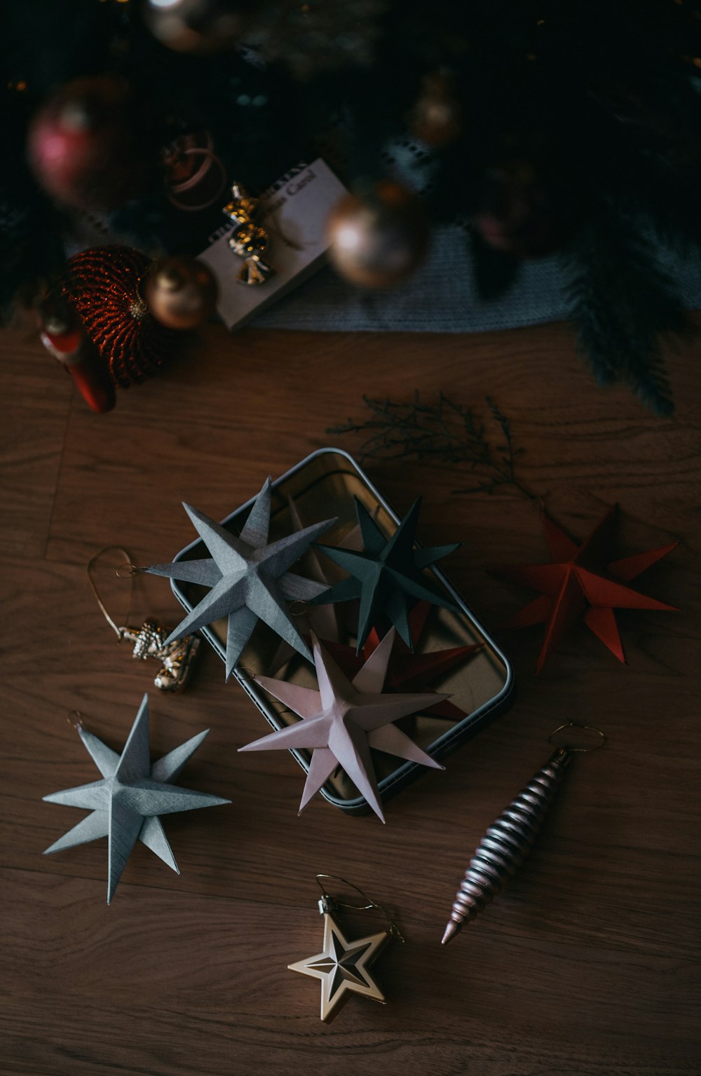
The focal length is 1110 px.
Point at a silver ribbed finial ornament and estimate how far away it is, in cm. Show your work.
Pixel: (510, 837)
Edges: (441, 943), (584, 725)
Span in pixels = √((584 − 441)² + (943 − 725)²) = 261 px
True span ≈ 15.8 cm
Depth = focal length × true span / span in pixels = 1110 × 15.8 / 261 = 67.2 cm
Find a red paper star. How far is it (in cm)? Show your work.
Pixel: (582, 587)
Edges: (507, 623), (677, 543)
Span in pixels = √((677 − 507)² + (623 − 543)²) = 188 px
True span ≈ 11.8 cm
Depth = focal length × true span / span in pixels = 1110 × 11.8 / 188 = 69.7 cm
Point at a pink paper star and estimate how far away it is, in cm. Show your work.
Pixel: (347, 722)
Edges: (239, 748), (444, 696)
Span in pixels = √((444 − 239)² + (748 − 696)²) = 211 px
True span ≈ 12.3 cm
Depth = focal length × true span / span in pixels = 1110 × 12.3 / 211 = 64.7 cm
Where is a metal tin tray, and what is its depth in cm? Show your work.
Pixel: (439, 631)
Edges: (271, 486), (446, 754)
Span in pixels = √((446 − 271)² + (754 − 486)²) = 320 px
True span ≈ 20.2 cm
Depth = focal length × true span / span in pixels = 1110 × 20.2 / 320 = 70.1 cm
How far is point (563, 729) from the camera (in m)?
0.717
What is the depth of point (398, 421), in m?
0.746
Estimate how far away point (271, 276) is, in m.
0.748
